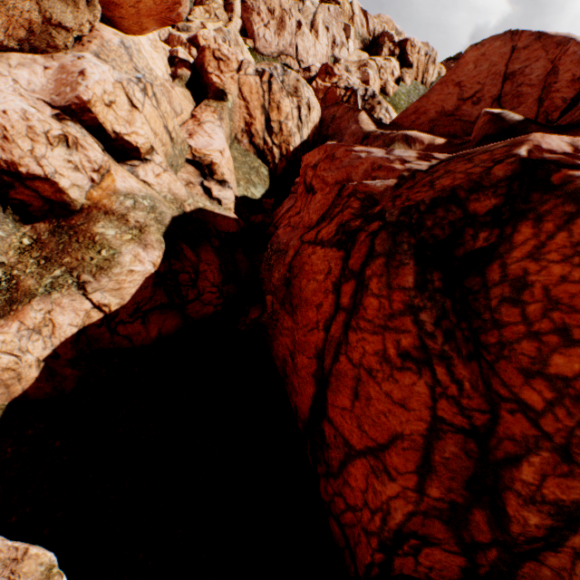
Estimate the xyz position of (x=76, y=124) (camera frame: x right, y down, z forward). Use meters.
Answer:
(-8.64, -6.69, 11.73)

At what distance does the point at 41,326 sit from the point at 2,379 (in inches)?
80.0

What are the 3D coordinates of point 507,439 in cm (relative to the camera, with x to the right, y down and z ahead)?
(441, 304, 589)

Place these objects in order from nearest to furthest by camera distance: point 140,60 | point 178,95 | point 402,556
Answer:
point 402,556
point 140,60
point 178,95

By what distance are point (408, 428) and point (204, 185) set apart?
17667 mm

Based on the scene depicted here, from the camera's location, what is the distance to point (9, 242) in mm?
11242

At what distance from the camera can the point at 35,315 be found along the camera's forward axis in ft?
32.9

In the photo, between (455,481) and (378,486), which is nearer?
(455,481)

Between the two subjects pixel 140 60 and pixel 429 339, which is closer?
pixel 429 339

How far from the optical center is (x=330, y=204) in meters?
11.6

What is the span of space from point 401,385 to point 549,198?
539cm

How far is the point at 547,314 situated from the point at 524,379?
4.57ft

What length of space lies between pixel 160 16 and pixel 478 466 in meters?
24.0

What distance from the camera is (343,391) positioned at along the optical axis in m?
8.83

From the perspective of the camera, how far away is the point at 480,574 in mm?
6805

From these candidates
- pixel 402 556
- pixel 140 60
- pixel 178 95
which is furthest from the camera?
pixel 178 95

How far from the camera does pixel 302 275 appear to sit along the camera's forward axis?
1121 cm

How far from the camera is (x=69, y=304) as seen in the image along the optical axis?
34.9ft

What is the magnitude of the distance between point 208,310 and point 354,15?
61.5 metres

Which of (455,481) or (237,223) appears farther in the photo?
(237,223)

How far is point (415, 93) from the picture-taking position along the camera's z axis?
5228 cm

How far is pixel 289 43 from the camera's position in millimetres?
35469

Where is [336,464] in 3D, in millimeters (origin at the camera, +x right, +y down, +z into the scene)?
(1458, 5452, 9062)
